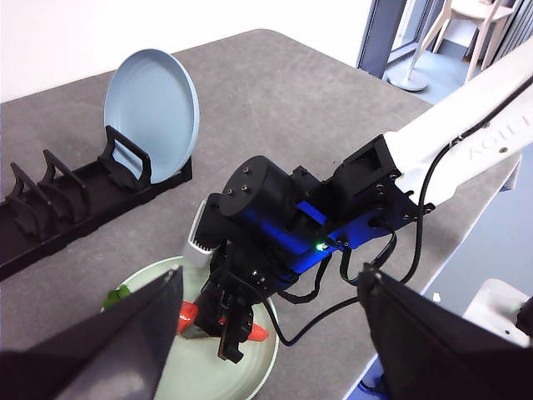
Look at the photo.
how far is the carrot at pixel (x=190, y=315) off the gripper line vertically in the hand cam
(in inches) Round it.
down: 7
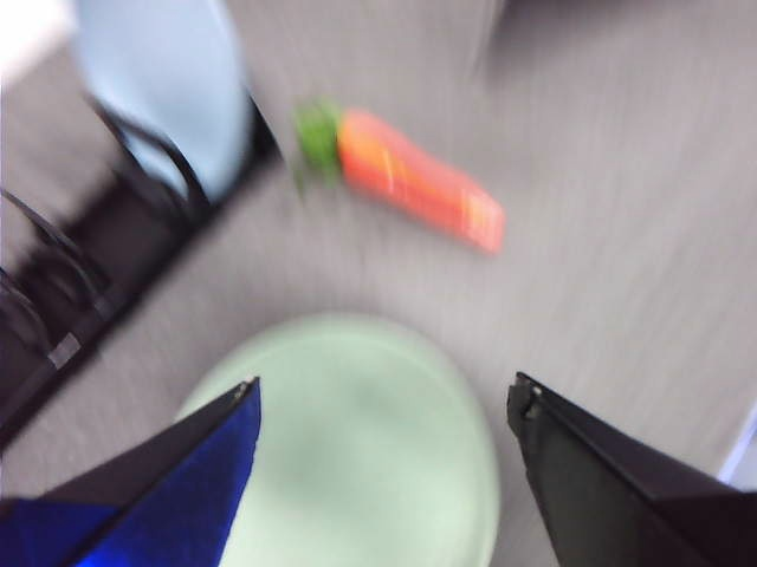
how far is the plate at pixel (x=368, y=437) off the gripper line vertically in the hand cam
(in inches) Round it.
down: 5
